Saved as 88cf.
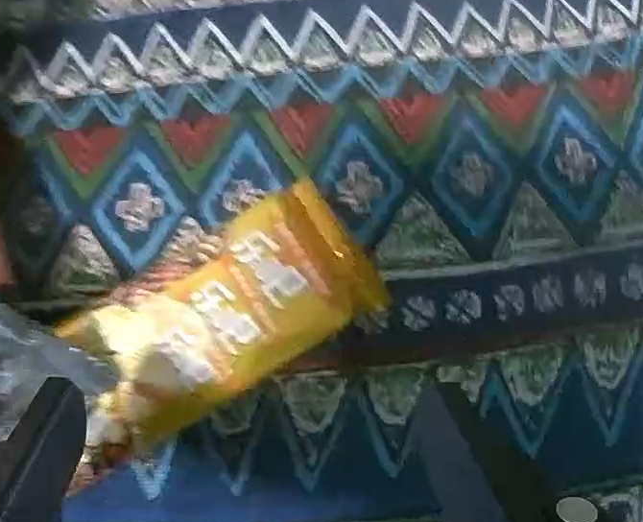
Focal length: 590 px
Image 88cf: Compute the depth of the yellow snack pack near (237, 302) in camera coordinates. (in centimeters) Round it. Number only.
15

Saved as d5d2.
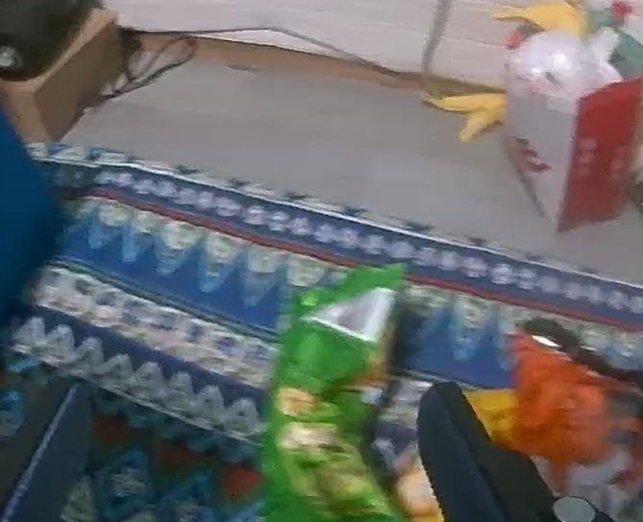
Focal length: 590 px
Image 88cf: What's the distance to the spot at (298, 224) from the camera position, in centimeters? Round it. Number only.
16

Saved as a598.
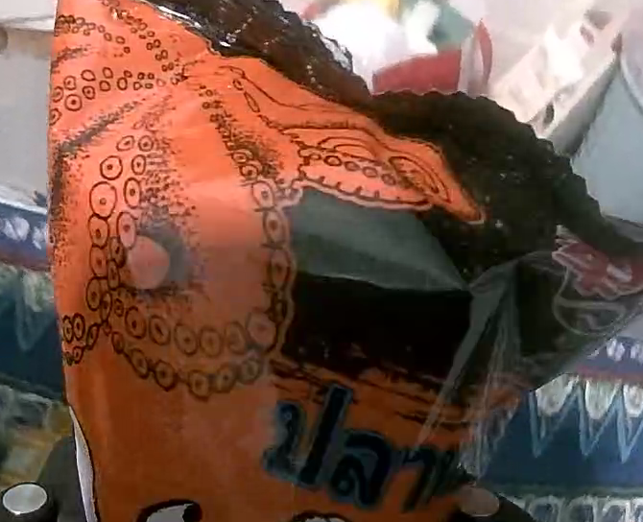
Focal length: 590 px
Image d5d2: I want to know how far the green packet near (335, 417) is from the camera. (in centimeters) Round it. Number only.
25

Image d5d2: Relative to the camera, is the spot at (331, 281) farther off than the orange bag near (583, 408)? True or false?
true

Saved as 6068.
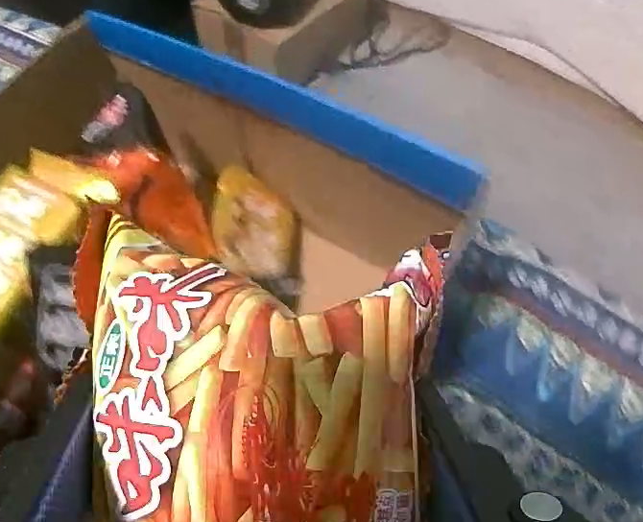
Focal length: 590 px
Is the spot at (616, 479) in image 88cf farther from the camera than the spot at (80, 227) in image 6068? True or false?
false

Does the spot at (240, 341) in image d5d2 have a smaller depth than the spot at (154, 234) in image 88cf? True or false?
false

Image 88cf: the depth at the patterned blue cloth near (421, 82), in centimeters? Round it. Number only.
19

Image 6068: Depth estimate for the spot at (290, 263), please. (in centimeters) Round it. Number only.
31

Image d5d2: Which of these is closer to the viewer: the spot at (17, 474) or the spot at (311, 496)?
spot at (17, 474)

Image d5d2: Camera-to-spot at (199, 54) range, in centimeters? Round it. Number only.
99

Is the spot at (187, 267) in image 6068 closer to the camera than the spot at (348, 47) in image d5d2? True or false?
true

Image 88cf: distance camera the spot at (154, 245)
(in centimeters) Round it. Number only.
18

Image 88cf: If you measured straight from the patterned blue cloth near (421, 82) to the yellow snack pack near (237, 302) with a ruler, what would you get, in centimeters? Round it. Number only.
10

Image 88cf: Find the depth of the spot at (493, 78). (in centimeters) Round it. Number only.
19

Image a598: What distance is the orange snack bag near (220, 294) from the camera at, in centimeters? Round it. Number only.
6

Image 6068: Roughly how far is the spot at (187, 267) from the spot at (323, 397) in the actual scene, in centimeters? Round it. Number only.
4

